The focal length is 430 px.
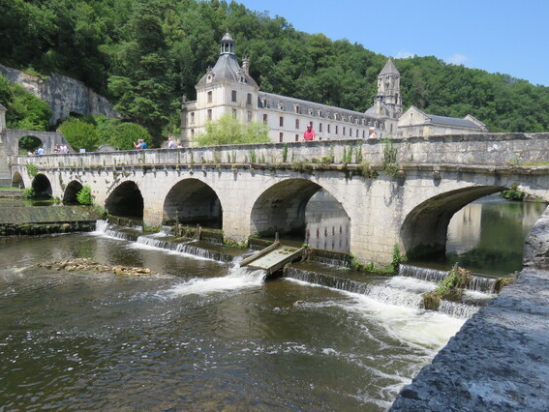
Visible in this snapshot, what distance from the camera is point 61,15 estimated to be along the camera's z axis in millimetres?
55787

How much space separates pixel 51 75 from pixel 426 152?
2100 inches

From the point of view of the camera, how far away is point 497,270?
15911 millimetres

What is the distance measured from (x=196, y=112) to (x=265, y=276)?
49271mm

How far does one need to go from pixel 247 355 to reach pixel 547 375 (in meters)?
7.87

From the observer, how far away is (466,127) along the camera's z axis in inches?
3211

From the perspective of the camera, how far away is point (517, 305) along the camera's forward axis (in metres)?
3.20

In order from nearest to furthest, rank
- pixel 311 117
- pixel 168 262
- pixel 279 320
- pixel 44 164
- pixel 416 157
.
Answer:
pixel 279 320 → pixel 416 157 → pixel 168 262 → pixel 44 164 → pixel 311 117

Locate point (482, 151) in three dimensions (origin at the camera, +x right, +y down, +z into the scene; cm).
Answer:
(603, -158, 1270)

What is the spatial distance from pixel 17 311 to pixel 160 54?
53.1 meters

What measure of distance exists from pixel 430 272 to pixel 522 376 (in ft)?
40.5

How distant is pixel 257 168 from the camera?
19223 millimetres

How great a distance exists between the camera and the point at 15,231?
77.3 feet

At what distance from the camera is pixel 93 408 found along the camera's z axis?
289 inches

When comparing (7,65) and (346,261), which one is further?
(7,65)

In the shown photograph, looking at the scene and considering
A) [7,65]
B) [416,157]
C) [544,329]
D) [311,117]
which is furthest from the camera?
[311,117]

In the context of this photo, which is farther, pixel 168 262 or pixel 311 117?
pixel 311 117

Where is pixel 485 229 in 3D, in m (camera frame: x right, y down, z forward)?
(13.26, 1.51, 27.35)

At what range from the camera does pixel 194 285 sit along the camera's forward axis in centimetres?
1465

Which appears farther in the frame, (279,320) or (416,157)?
(416,157)

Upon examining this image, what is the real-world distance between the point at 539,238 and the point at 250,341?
7.19 meters

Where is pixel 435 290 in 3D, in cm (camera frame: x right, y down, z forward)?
(469, 248, 1260)

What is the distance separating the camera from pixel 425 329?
1070cm
